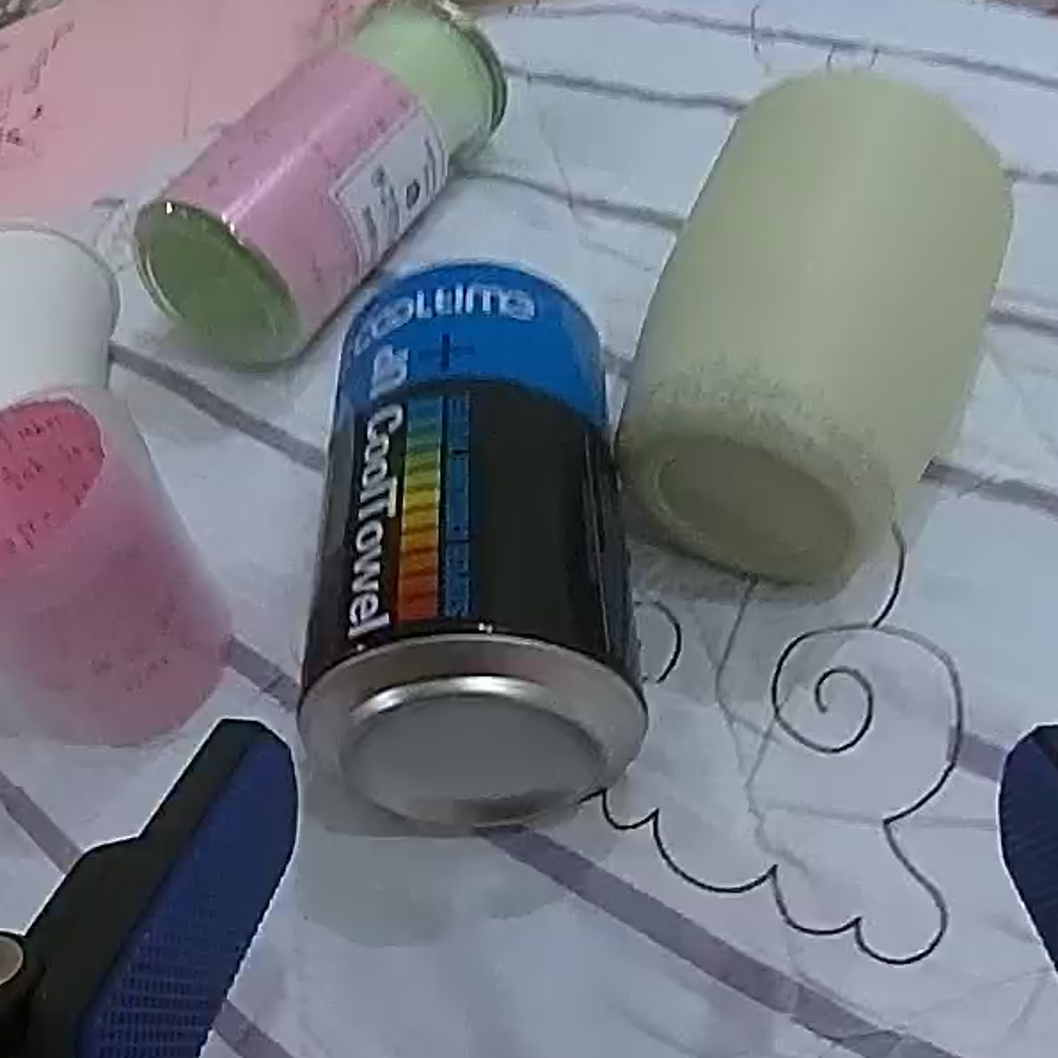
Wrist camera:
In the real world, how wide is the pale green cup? ~71 mm.
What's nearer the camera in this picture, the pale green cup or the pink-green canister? The pale green cup.
